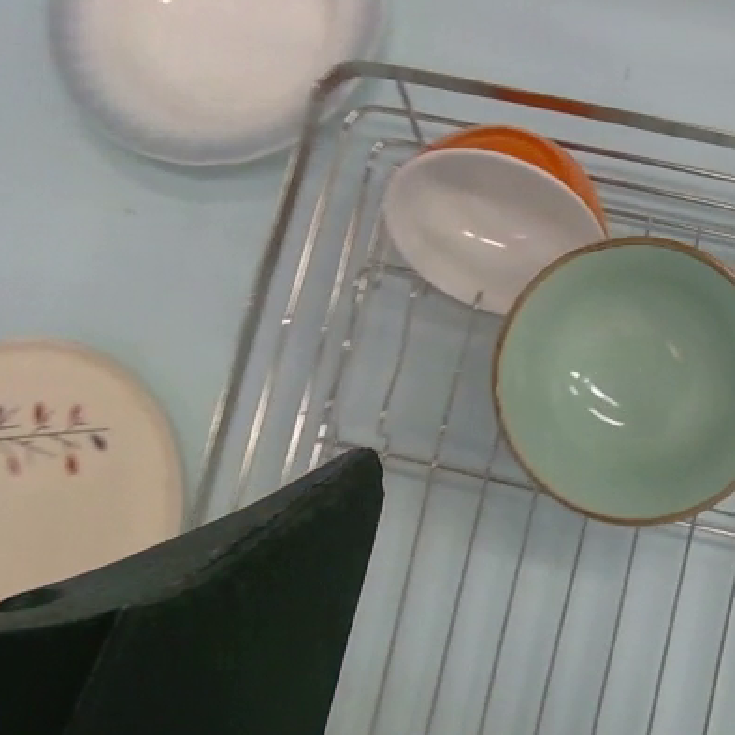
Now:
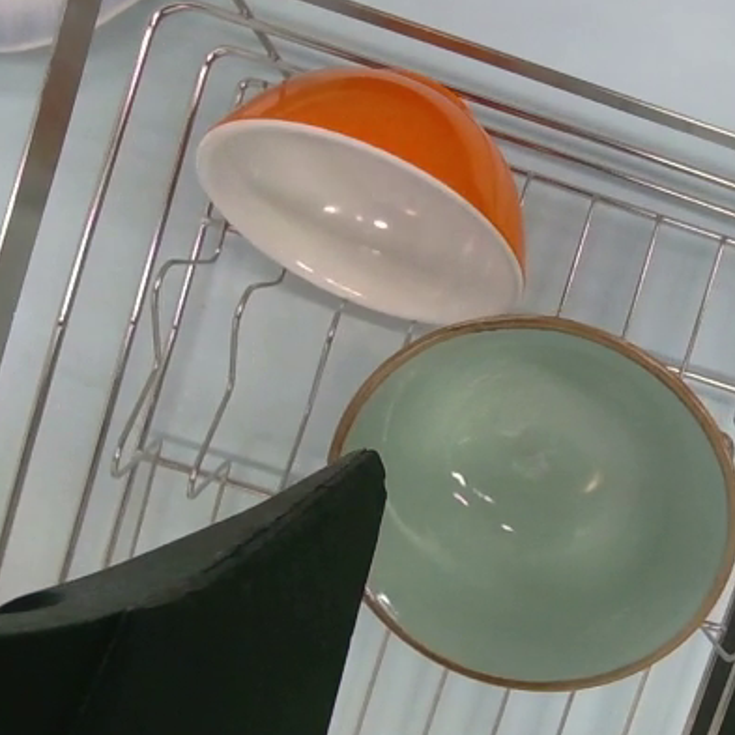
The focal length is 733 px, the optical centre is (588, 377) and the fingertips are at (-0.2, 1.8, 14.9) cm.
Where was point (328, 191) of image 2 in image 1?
[466, 218]
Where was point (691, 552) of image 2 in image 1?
out of view
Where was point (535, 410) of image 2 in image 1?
[634, 320]
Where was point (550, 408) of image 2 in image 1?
[645, 317]
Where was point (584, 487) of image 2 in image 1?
[675, 380]
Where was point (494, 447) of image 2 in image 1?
[607, 356]
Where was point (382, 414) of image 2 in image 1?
[526, 335]
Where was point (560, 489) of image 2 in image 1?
[657, 383]
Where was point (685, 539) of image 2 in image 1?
out of view
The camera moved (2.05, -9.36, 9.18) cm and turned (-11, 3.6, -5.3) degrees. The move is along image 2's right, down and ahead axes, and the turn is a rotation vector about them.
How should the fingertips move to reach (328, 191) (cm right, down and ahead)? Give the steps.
Match in image 1: (466, 218)
Lens distortion: small
Corrected for the turn = (466, 218) rotated by (11, -3.6, 5.3) degrees = (432, 45)
Shift in y = 45 - 191 = -146 px
Pixels from centre = 45 - 377 = -332 px
Depth = (focal length * move down - pixels from centre * move ahead) / shift = (733 * (-9.36) - (-332) * 9.18) / (-146) = (-6860.88 - (-3047.76)) / (-146) = -3813.12 / (-146) = 26.1 cm
Right of the camera = (x - centre x) * depth / focal length = (328 - 588) * 26.1 / 733 = -9.3 cm
Down from the camera = (y - centre y) * depth / focal length = (191 - 377) * 26.1 / 733 = -6.6 cm
From the fingertips = (right, down, depth) - fingertips = (-9.3, -6.6, 26.1) - (-0.2, 1.8, 14.9) = (-9.1, -8.4, 11.2) cm
Is that point where the fingertips would close? no
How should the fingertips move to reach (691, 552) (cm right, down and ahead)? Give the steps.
Match in image 1: out of view, so can't triangulate
Estimated depth ~ 21.5 cm
Right of the camera = (x - centre x) * depth / focal length = (691 - 588) * 21.5 / 733 = 3.0 cm
Down from the camera = (y - centre y) * depth / focal length = (552 - 377) * 21.5 / 733 = 5.1 cm
From the fingertips = (right, down, depth) - fingertips = (3.0, 5.1, 21.5) - (-0.2, 1.8, 14.9) = (3.2, 3.3, 6.6) cm
Is that point where the fingertips would close? no
